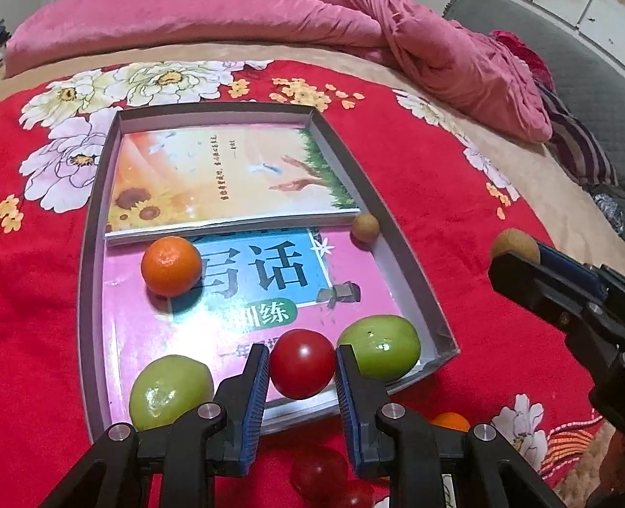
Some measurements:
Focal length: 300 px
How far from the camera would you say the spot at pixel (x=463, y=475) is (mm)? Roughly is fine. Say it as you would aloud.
fifty-six millimetres

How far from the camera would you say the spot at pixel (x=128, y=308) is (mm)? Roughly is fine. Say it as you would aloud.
one hundred sixty-five millimetres

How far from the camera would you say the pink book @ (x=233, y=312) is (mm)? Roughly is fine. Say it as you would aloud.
one hundred eighty-six millimetres

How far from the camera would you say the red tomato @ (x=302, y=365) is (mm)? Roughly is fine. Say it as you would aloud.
one hundred seven millimetres

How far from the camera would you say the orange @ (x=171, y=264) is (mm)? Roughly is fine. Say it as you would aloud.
one hundred sixty-three millimetres

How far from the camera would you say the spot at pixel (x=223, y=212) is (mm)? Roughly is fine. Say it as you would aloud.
two hundred seventeen millimetres

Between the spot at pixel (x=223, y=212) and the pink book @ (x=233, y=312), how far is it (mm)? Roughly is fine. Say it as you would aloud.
seventy-seven millimetres

